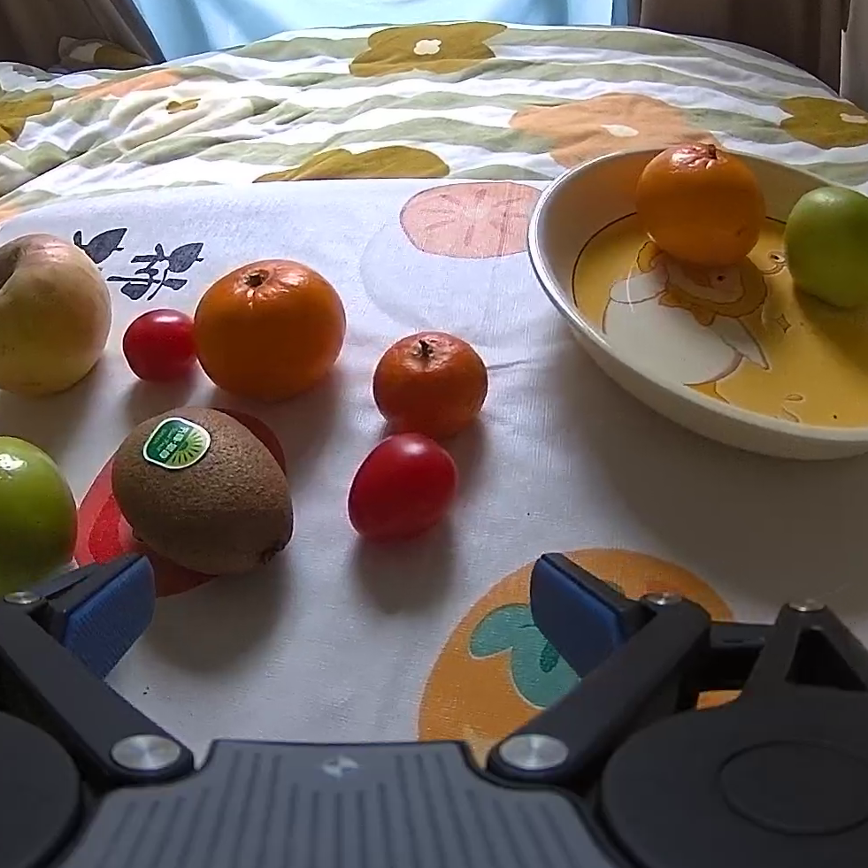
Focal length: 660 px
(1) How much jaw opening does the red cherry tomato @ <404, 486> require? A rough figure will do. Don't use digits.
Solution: three centimetres
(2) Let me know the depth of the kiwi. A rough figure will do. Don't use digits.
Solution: nineteen centimetres
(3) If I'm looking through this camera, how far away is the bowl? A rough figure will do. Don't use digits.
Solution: twenty-one centimetres
